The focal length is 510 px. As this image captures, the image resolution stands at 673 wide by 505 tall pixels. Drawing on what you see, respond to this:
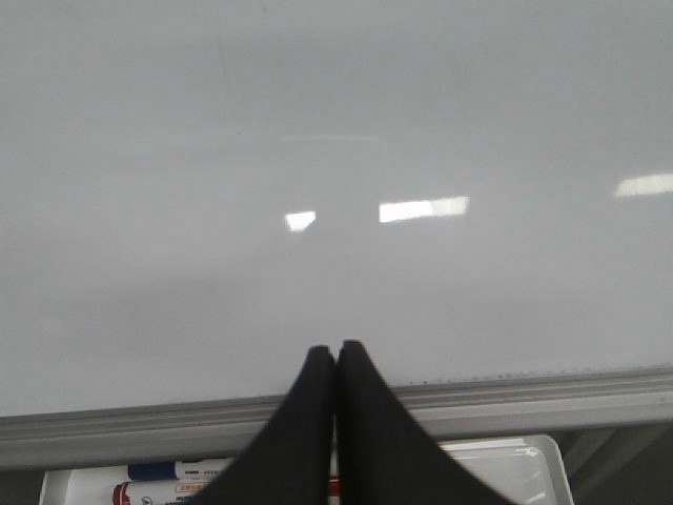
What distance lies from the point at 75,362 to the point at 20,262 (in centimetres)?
4.1

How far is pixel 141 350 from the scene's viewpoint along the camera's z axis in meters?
0.188

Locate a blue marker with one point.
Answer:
(174, 469)

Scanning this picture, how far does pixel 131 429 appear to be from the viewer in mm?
192

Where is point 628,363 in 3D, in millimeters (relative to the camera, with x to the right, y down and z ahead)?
(104, 44, 188)

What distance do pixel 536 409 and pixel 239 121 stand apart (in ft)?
0.503

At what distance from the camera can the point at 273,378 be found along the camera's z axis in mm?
188

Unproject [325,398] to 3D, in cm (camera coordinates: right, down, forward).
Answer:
(-0.3, 2.7, 8.8)

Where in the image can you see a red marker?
[174,490]

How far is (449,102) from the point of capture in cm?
19.6

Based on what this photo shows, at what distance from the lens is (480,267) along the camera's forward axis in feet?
0.626

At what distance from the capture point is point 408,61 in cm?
19.6

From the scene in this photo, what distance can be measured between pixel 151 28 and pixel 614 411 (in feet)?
0.725

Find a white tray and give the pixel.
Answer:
[505, 475]

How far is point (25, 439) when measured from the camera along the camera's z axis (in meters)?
0.189

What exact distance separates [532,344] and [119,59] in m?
0.185

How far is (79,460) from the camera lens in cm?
19.1
